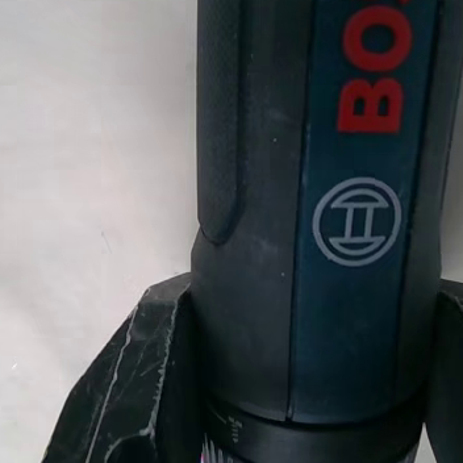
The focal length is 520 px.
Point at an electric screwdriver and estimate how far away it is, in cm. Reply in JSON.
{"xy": [336, 16], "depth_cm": 5.7}
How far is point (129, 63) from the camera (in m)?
0.089
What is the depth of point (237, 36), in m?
0.062
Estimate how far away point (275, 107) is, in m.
0.061
